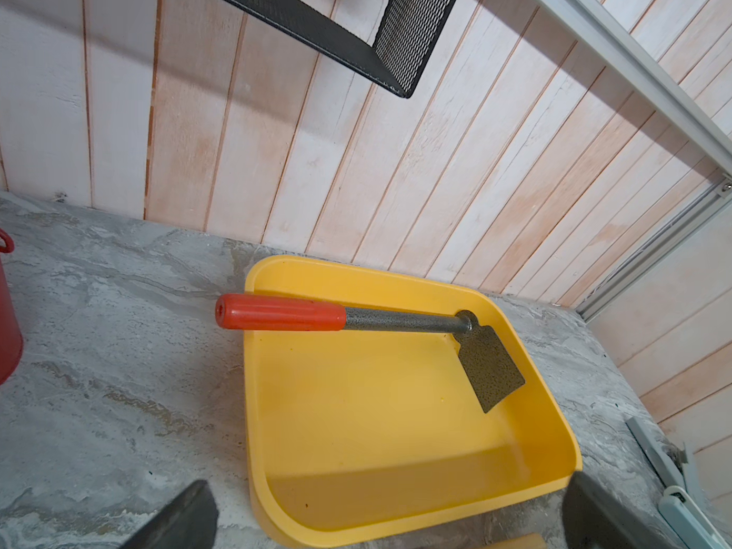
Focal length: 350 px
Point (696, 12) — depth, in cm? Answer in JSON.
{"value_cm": 42.8}

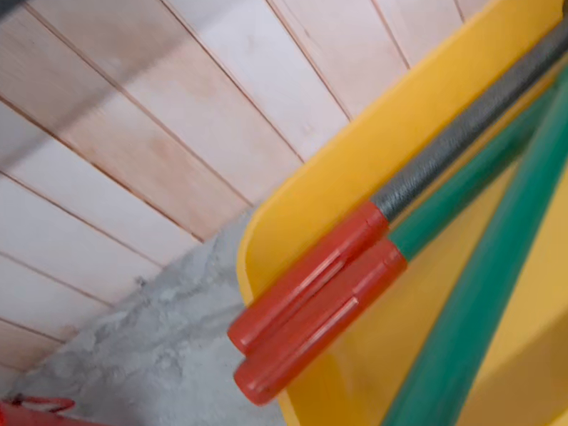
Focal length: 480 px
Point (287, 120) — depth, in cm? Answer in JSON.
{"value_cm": 47.9}

